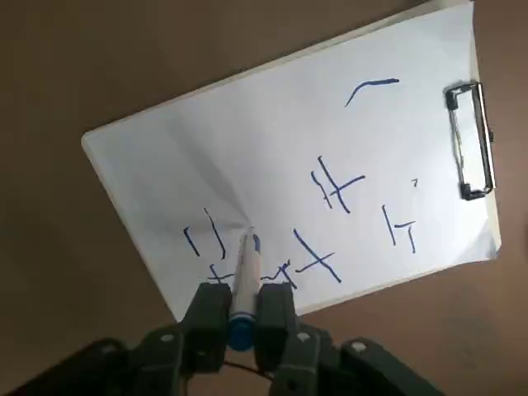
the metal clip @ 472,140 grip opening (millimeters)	32
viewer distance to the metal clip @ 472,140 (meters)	0.257
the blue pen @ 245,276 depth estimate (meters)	0.159
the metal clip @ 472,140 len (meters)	0.097
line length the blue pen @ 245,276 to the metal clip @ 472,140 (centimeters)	22.1
